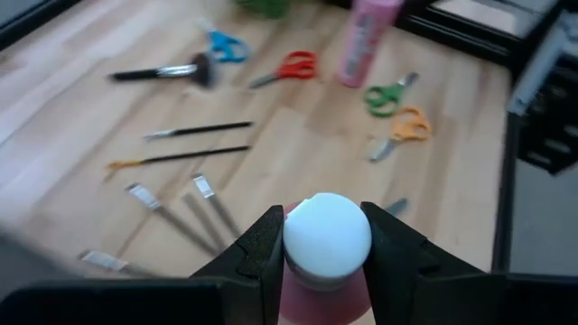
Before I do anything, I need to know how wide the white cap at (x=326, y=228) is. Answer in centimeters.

2.8 cm.

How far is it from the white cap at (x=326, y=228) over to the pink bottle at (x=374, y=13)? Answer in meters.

0.348 m.

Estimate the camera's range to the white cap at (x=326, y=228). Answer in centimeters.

8.6 cm.

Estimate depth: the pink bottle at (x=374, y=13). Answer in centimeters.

35.4 cm.

